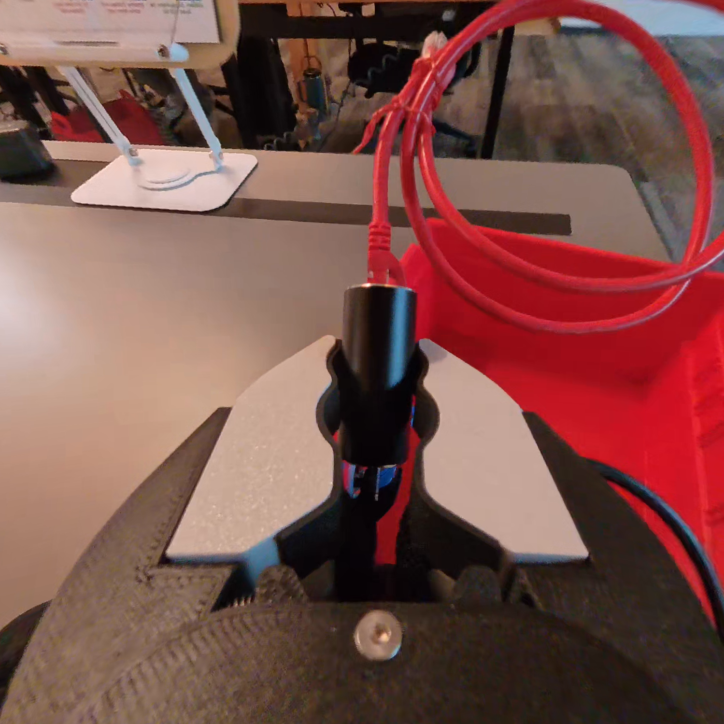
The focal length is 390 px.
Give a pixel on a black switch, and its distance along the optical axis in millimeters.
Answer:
[379, 319], 109 millimeters

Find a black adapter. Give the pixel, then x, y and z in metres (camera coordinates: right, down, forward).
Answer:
[7,149], at (-0.506, -0.305, 0.587)

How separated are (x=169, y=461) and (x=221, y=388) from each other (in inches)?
10.60

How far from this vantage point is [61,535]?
268mm

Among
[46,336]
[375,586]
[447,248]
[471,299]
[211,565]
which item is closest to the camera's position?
[211,565]

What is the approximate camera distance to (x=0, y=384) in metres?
0.356

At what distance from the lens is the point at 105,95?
9.184ft

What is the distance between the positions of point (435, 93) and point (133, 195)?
55.9 centimetres

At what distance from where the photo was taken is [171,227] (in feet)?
1.655

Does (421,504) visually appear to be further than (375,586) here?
No

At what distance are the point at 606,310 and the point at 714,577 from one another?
0.192 metres

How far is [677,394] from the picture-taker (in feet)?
0.851

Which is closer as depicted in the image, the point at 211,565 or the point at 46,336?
the point at 211,565

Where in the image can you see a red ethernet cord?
(379, 237)

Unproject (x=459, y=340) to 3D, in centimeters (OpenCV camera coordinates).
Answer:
(8.9, -2.0, 35.0)

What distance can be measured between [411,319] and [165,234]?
482 millimetres

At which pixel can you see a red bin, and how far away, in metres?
(667, 405), 0.266 metres

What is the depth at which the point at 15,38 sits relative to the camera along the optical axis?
0.451 m

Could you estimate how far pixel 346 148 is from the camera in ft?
7.292

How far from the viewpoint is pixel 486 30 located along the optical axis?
0.122 meters

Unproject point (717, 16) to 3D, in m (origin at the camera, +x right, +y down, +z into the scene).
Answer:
(2.951, -2.861, 3.125)
